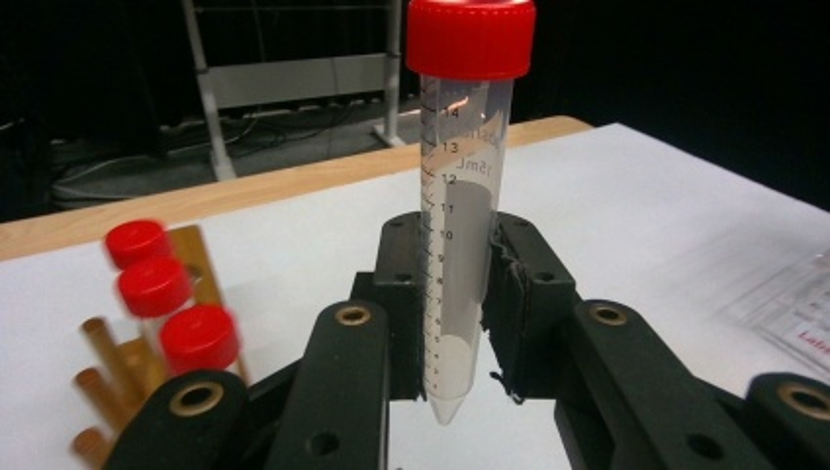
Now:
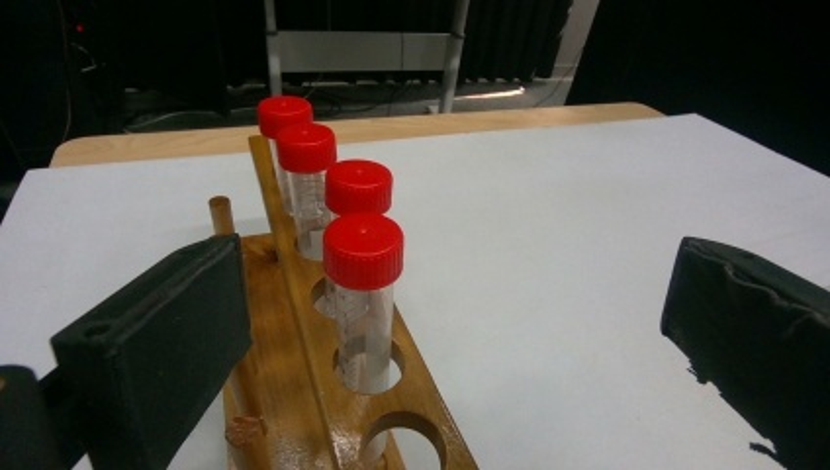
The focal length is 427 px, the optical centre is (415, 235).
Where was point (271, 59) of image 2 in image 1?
[204, 97]
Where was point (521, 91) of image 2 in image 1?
[467, 101]
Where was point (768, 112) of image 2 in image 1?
[687, 108]
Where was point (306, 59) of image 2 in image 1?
[242, 93]
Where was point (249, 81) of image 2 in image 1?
[187, 119]
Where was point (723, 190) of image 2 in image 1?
[645, 204]
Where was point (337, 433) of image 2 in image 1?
out of view
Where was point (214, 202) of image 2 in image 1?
[88, 326]
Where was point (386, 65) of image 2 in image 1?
[326, 91]
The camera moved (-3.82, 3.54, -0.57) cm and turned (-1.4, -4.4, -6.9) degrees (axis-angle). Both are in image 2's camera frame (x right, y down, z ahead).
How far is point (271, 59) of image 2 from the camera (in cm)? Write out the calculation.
In image 1: (204, 97)
Lens distortion: small
Without the rotation = (204, 97) rotated by (1.4, 4.4, 6.9) degrees = (260, 68)
Disparity in x = 260 - 271 = -11 px
Pixels from centre = 260 - 415 = -155 px
Depth = (focal length * move right - pixels from centre * move ahead) / disparity = (427 * (-3.82) - (-155) * (-0.57)) / (-11) = (-1631.14 - 88.35) / (-11) = -1719.49 / (-11) = 156.3 cm
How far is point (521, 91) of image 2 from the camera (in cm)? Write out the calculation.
In image 1: (467, 101)
Lens distortion: small
Without the rotation = (467, 101) rotated by (1.4, 4.4, 6.9) degrees = (518, 97)
Disparity in y = 97 - 91 = 6 px, too small to triangulate
Depth by eye: about 249.9 cm
